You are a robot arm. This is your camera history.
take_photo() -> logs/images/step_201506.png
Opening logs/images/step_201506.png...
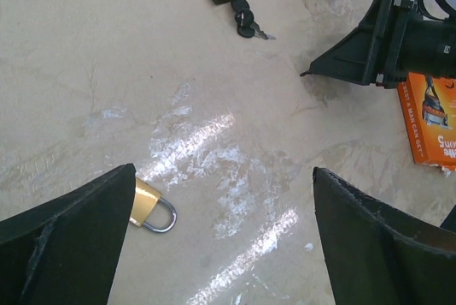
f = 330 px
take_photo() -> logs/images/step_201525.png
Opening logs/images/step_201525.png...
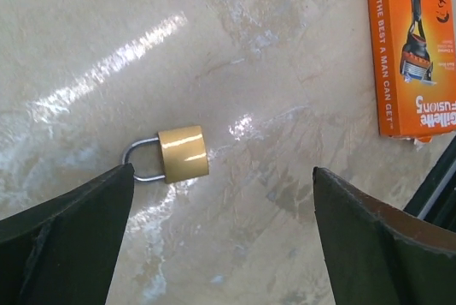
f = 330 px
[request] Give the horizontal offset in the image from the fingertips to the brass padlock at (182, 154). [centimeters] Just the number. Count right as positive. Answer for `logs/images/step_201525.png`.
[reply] -3.1
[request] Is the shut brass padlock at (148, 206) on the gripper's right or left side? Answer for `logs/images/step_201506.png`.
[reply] left
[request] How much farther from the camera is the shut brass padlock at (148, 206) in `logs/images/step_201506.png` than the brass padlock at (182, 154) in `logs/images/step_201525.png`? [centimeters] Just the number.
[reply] 8.2
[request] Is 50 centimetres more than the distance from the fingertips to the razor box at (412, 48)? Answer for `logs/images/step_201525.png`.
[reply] yes
